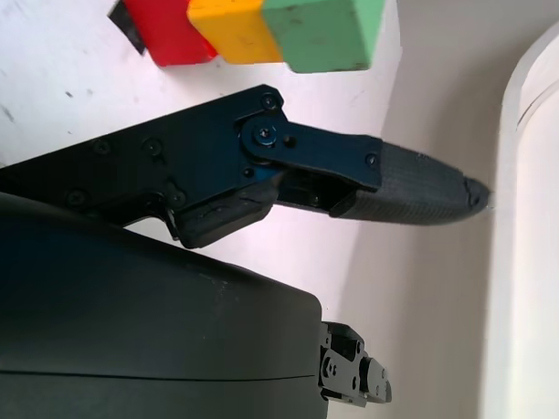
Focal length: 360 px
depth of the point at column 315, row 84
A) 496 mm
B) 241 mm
A
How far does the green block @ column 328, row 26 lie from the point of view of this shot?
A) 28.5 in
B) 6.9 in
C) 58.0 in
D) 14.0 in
B
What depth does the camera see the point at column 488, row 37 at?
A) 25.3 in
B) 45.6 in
B
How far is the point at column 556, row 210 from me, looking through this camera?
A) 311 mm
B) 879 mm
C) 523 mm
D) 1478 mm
B
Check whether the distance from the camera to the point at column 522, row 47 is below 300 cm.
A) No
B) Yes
B
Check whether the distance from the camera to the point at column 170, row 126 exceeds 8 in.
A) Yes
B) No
B
